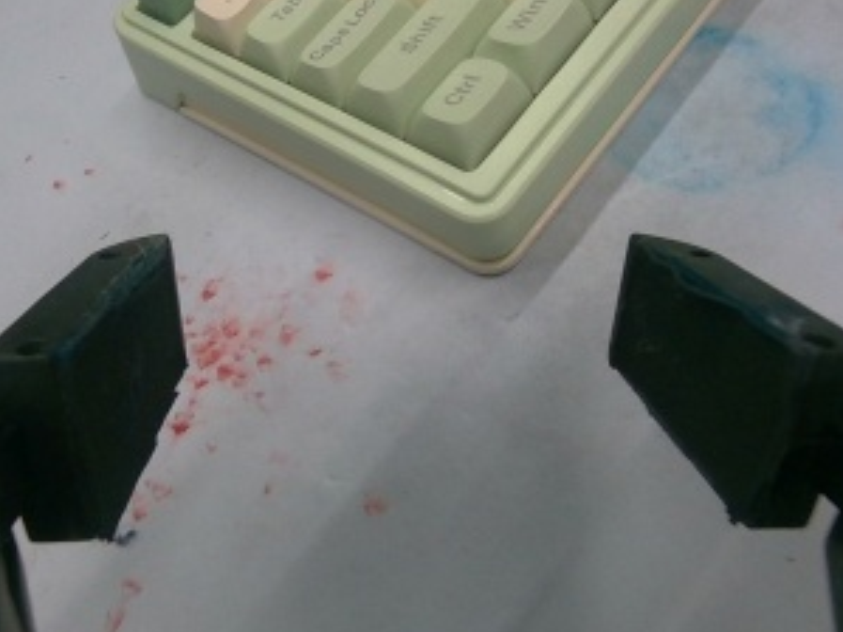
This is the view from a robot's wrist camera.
* **depth to the Ctrl key near column 463, row 119 (inches):** 5
* **sensor-to-keyboard near column 438, row 91 distance (inches):** 5
